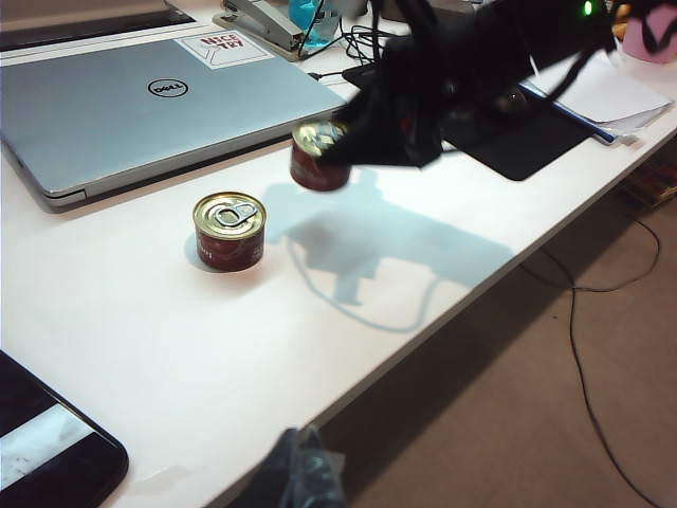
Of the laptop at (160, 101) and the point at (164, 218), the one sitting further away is the laptop at (160, 101).
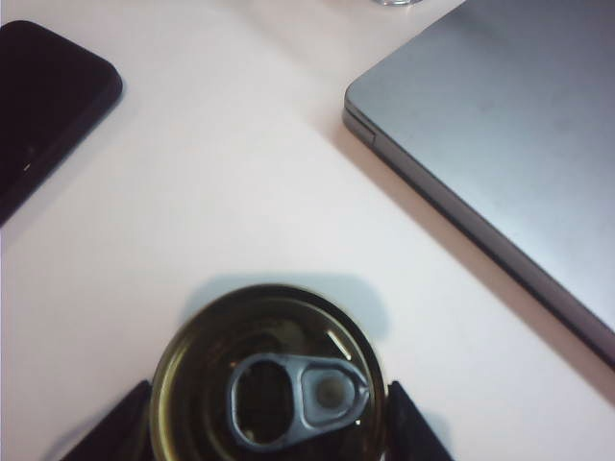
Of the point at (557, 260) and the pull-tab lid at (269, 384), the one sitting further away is the point at (557, 260).
